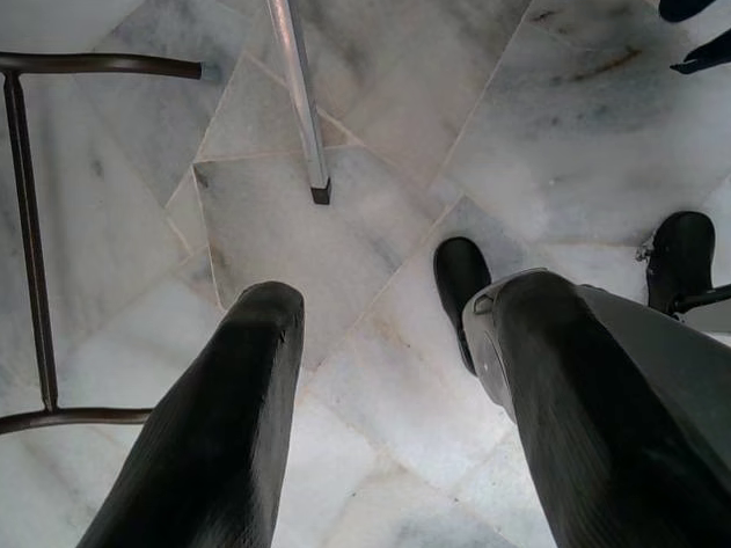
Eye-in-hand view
(1) Is the spot at pixel (648,174) in front of the spot at pixel (118,345), as seen from the camera?
[A] No [B] Yes
Solution: [B]
(2) For this image, determine the depth of the marble floor near (375,147).
[A] 43.3 cm [B] 62.2 cm
Solution: [B]
(3) Range to the spot at pixel (536,118)?
[A] 139.6 cm [B] 59.4 cm [C] 91.1 cm
Solution: [B]
(4) How far would I have to move to get from the marble floor near (375,147) to the spot at pixel (214,155) in a straight line?
[A] 11.4 cm [B] 5.8 cm [C] 2.9 cm [D] 22.5 cm
Solution: [D]
(5) Kindly provide the distance between the spot at pixel (118,345) and the spot at pixel (648,174).
[A] 76.9 cm [B] 159.7 cm [C] 110.8 cm [D] 53.4 cm
Solution: [A]
(6) Distance, the spot at pixel (180,321) to the spot at pixel (226,271)?
[A] 19.0 cm [B] 63.4 cm [C] 10.4 cm [D] 34.7 cm
Solution: [C]
